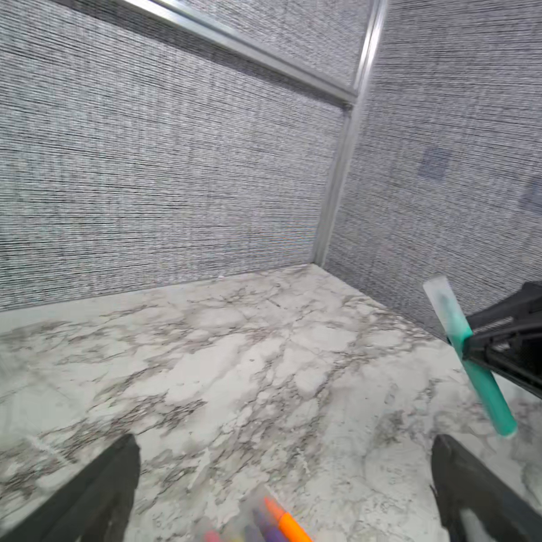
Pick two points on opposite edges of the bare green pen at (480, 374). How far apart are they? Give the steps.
Physical size ≈ 12.6 cm
Endpoints: (432, 277), (510, 436)
Apparent size = √((510 - 432)² + (436 - 277)²) = 177 px
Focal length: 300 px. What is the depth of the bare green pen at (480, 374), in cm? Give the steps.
Depth = focal length · physical size / apparent size = 300 · 12.6 / 177 = 21.4 cm
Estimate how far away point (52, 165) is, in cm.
50.5
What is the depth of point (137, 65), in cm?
52.1
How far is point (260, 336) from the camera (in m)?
0.571
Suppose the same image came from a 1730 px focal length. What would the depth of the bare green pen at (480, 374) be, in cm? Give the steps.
Depth = focal length · physical size / apparent size = 1730 · 12.6 / 177 = 123.2 cm
